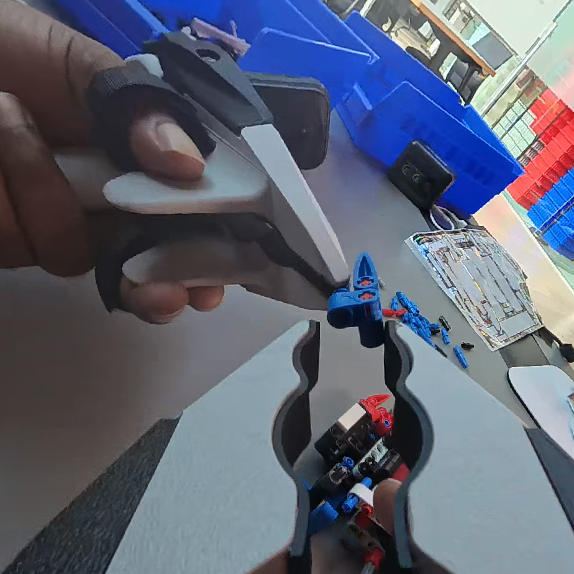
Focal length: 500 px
Measured from the camera, the point at (423, 432) is 0.088 meters away.
Of the point at (196, 510) and the sticker sheet at (476, 286), the lower depth value goes to the point at (196, 510).
In camera coordinates, the point at (277, 377) has a depth of 0.107 meters.
